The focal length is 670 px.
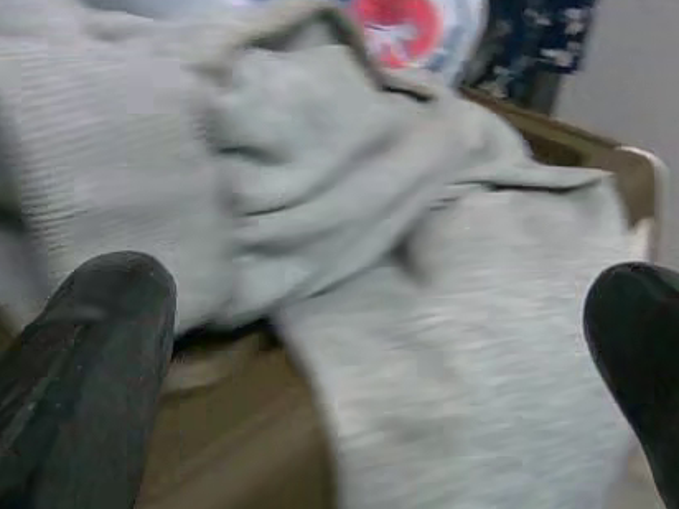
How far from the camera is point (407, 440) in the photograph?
0.213m

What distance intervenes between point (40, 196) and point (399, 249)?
0.137 metres

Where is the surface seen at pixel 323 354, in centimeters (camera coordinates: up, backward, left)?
(-3.3, -21.7, 0.5)

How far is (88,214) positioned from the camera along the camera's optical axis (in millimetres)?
163

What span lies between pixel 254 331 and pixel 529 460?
0.348 feet

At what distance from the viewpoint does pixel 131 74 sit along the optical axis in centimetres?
17.2

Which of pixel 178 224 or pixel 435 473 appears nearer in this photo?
pixel 178 224

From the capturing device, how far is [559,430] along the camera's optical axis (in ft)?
0.789

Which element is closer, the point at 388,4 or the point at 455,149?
the point at 455,149

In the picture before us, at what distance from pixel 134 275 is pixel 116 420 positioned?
0.023 meters

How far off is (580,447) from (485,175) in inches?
4.78

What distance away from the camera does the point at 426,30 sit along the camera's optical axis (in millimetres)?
382

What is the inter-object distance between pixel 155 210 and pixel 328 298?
77mm

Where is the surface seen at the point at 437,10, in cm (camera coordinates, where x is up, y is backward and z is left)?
(14.3, -38.9, -5.7)

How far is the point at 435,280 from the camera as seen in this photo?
24.3 centimetres

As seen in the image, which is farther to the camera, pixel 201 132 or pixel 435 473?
pixel 435 473

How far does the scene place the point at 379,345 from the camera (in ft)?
0.731

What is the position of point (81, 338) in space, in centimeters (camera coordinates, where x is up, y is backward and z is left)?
(-0.9, -7.2, 2.8)

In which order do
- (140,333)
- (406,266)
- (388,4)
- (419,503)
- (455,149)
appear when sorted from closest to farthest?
(140,333), (419,503), (406,266), (455,149), (388,4)

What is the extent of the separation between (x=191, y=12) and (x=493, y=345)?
181mm

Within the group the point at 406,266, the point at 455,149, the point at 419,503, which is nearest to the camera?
the point at 419,503

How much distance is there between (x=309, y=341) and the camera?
0.220m

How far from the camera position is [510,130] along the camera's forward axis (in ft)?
1.108
